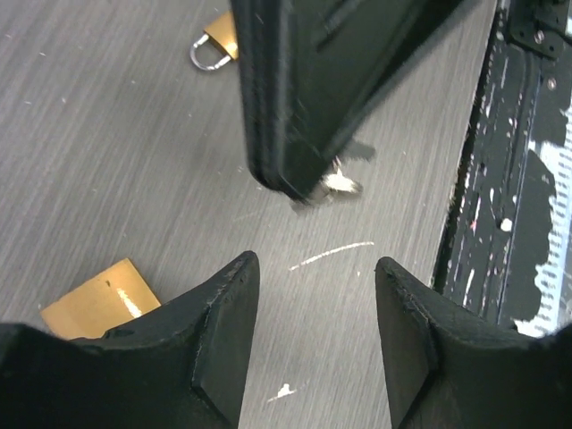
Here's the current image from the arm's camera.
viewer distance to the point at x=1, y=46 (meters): 0.32
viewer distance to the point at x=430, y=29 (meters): 0.10
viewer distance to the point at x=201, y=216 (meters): 0.32
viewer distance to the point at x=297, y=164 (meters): 0.09
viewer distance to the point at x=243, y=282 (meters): 0.12
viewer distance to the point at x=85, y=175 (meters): 0.32
